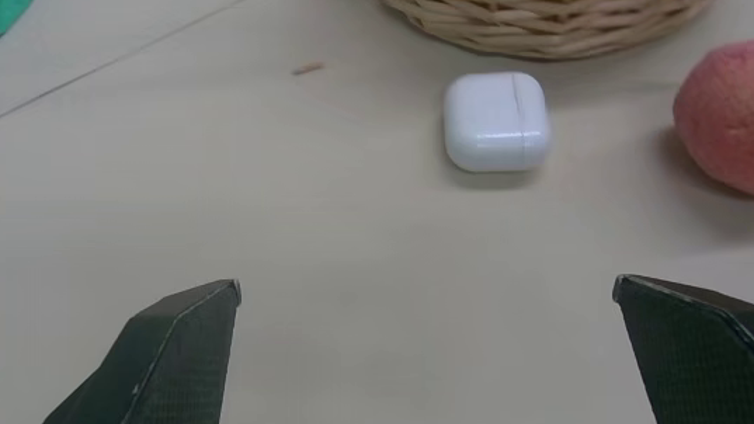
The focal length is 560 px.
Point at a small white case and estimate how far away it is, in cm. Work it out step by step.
Pixel: (494, 113)
Edges: (446, 125), (548, 119)
Size in pixels = √((548 - 446)² + (125 - 119)²) = 102 px
Real size ≈ 4.2 cm
Distance from the camera = focal length × real size / size in pixels = 560 × 4.2 / 102 = 23.1 cm
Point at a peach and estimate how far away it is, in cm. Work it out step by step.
Pixel: (744, 107)
Edges: (744, 42), (744, 191)
Size in pixels = 191 - 42 = 149 px
Real size ≈ 5.5 cm
Distance from the camera = focal length × real size / size in pixels = 560 × 5.5 / 149 = 20.7 cm
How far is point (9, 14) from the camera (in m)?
0.342
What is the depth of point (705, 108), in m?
0.205
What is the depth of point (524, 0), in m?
0.247
